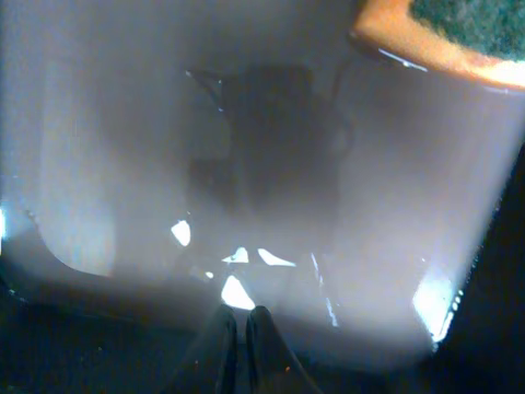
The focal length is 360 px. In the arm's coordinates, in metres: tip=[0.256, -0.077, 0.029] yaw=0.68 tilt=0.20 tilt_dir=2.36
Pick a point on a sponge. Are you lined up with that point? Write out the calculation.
Sponge: pixel (480, 32)
Where the gripper would land: (240, 263)
Offset right in the picture ≈ 0.055 m
Offset up in the picture ≈ 0.074 m
Picture right, in the arm's axes = (cos(yaw), sin(yaw)) = (cos(0.68), sin(0.68)) = (0.778, 0.629)
Picture up, in the arm's axes = (-sin(yaw), cos(yaw)) = (-0.629, 0.778)
Move = offset right * picture right + offset up * picture up = 0.055 * (0.778, 0.629) + 0.074 * (-0.629, 0.778) = (-0.004, 0.092) m
Target = tip + move = (0.256, -0.077) + (-0.004, 0.092) = (0.252, 0.015) m
Distance to move = sqrt((-0.004)^2 + 0.092^2) = 0.092 m
Lined up (within 0.02 m)? 0.092 >= 0.02, so no
